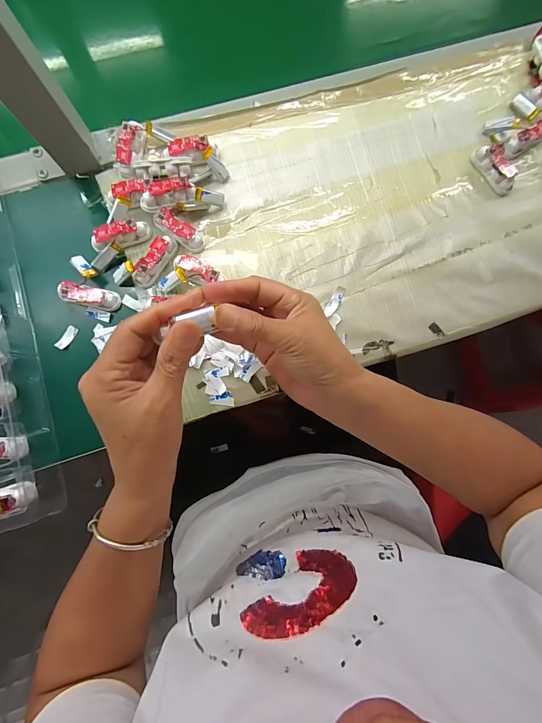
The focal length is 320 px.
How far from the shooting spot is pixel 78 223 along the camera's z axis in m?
0.352

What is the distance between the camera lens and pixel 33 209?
351 mm

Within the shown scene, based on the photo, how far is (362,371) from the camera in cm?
25.0

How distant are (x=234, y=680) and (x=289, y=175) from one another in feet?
1.477

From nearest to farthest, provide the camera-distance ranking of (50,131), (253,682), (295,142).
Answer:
(253,682) < (50,131) < (295,142)

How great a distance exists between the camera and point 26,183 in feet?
1.145

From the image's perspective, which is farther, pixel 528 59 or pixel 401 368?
pixel 401 368

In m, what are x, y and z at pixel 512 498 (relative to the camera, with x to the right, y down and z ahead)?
(0.202, 0.115, 0.266)

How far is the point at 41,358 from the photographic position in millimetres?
332

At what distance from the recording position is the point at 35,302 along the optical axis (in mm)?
339

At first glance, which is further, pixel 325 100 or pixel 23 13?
pixel 23 13

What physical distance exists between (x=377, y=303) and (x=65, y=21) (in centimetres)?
73.2

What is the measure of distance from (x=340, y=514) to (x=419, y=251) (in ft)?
1.018

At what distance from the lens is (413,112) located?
1.251ft

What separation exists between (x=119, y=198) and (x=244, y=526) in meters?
0.391

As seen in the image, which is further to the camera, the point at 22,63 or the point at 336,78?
the point at 336,78

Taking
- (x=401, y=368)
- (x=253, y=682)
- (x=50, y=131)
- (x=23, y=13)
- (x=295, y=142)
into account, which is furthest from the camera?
(x=401, y=368)

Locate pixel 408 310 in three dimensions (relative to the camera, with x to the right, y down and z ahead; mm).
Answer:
(155, -58, 356)

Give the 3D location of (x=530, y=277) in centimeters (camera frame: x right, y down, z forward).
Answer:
(29.7, -9.6, 36.3)

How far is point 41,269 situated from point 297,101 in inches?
13.89

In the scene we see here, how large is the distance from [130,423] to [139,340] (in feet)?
0.178

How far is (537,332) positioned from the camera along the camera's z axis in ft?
2.594

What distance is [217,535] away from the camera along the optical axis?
0.388 metres
